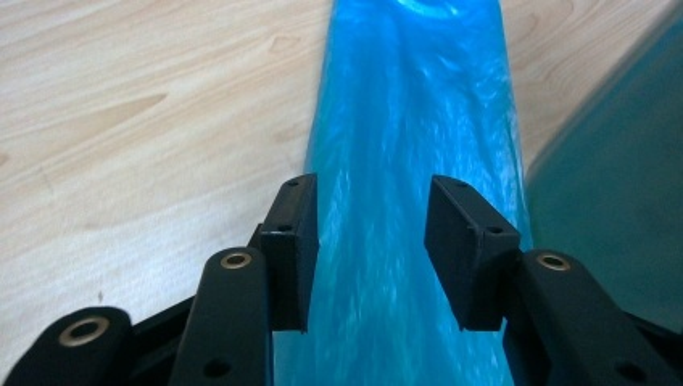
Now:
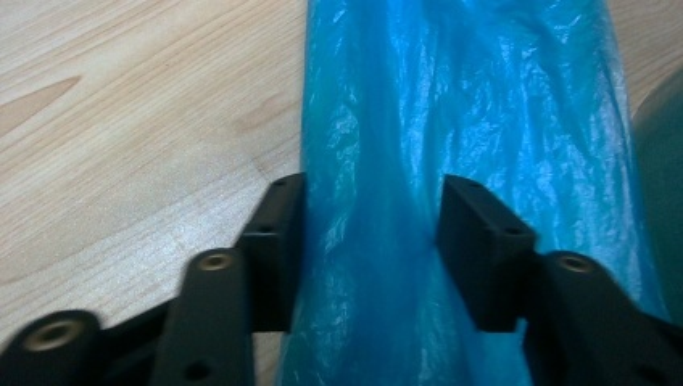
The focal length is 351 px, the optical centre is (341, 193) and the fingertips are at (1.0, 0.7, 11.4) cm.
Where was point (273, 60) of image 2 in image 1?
[302, 97]
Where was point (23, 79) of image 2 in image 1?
[125, 92]
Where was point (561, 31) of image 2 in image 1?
[484, 100]
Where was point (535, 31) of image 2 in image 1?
[469, 98]
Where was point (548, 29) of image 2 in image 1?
[477, 98]
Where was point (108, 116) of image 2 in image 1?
[186, 122]
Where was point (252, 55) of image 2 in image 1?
[288, 93]
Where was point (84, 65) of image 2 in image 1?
[169, 87]
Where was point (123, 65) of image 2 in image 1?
[197, 90]
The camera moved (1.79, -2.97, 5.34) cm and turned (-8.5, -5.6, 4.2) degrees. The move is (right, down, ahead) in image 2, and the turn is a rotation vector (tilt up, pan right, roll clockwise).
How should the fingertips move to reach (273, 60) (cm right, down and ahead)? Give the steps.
In image 1: (302, 97)
Lens distortion: small
Without the rotation = (302, 97) rotated by (8.5, 5.6, -4.2) degrees = (326, 41)
Parallax in x = 326 - 273 = 53 px
Pixels from centre = 326 - 341 = -15 px
Depth = (focal length × move right - pixels from centre × move ahead) / parallax = (351 × 1.79 - (-15) × 5.34) / 53 = (628.29 - (-80.1)) / 53 = 708.39 / 53 = 13.4 cm
Right of the camera = (x - centre x) × depth / focal length = (273 - 341) × 13.4 / 351 = -2.6 cm
Down from the camera = (y - centre y) × depth / focal length = (60 - 193) × 13.4 / 351 = -5.1 cm
From the fingertips = (right, down, depth) - fingertips = (-2.6, -5.1, 13.4) - (1.0, 0.7, 11.4) = (-3.6, -5.8, 2.0) cm
Between the fingers? no
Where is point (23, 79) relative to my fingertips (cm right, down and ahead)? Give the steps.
In image 1: (125, 92)
Lens distortion: small
Without the rotation = (125, 92) rotated by (8.5, 5.6, -4.2) degrees = (152, 55)
Parallax in x = 152 - 23 = 129 px
Pixels from centre = 152 - 341 = -189 px
Depth = (focal length × move right - pixels from centre × move ahead) / parallax = (351 × 1.79 - (-189) × 5.34) / 129 = (628.29 - (-1009.26)) / 129 = 1637.55 / 129 = 12.7 cm
Right of the camera = (x - centre x) × depth / focal length = (23 - 341) × 12.7 / 351 = -11.5 cm
Down from the camera = (y - centre y) × depth / focal length = (79 - 193) × 12.7 / 351 = -4.1 cm
From the fingertips = (right, down, depth) - fingertips = (-11.5, -4.1, 12.7) - (1.0, 0.7, 11.4) = (-12.5, -4.8, 1.3) cm
Between the fingers? no
